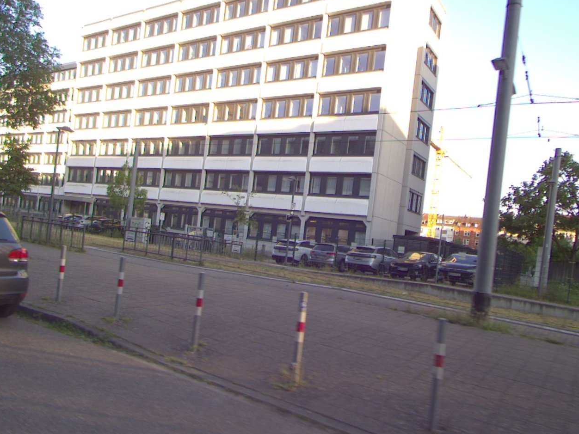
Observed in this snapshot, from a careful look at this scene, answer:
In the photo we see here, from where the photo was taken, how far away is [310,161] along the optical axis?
3779 cm

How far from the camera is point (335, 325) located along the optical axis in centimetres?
732

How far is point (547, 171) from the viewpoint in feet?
72.6

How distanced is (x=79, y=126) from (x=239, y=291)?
183 feet

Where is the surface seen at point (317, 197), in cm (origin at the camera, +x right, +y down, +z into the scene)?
(230, -150, 3728)

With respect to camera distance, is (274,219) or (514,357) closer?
(514,357)

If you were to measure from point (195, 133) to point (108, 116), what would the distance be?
1534cm

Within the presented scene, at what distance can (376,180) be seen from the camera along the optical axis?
34.5m

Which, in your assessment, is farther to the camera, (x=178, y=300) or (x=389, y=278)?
(x=389, y=278)

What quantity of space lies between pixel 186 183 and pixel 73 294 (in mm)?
39670

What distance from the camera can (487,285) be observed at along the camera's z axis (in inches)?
335

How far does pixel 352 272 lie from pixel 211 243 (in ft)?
32.1

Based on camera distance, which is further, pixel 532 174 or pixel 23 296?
pixel 532 174

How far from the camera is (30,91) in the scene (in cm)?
1115

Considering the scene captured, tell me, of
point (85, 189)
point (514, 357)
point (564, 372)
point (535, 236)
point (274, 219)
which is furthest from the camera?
point (85, 189)

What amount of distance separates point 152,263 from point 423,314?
9330mm

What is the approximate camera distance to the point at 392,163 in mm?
36421

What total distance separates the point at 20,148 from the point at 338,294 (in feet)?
153

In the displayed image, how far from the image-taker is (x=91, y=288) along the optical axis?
8618 mm

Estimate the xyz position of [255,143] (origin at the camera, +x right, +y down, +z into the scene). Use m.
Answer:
(-2.99, -6.29, 41.41)

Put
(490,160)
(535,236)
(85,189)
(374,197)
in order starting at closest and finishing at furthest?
(490,160), (535,236), (374,197), (85,189)

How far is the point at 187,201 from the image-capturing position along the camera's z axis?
4548 centimetres

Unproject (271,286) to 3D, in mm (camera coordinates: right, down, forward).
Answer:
(-432, 1665, 11225)
